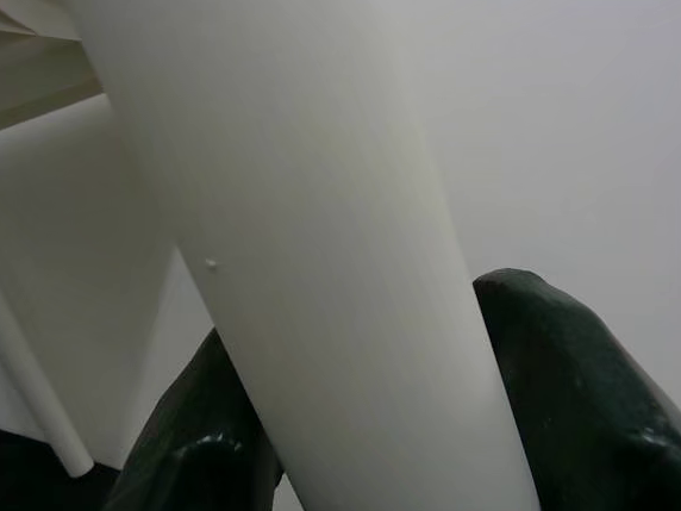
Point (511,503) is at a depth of 2.5 inches.
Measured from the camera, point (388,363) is 2.3 inches away.
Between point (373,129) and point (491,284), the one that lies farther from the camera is point (491,284).
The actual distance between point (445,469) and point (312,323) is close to 1.0 inches.
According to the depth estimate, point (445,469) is 2.4 inches from the camera.
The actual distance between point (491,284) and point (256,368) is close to 1.7 inches.
